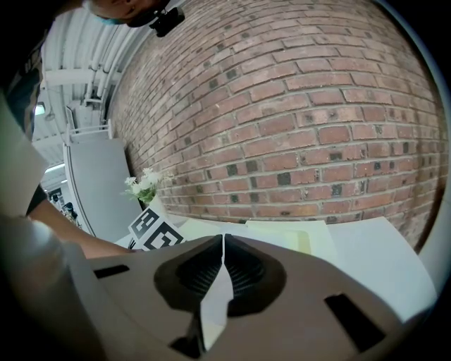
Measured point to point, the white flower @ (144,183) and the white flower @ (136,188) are 41 mm apart.
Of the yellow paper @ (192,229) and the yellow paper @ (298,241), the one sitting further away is the yellow paper @ (192,229).
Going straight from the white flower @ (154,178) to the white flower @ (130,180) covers 110 mm.
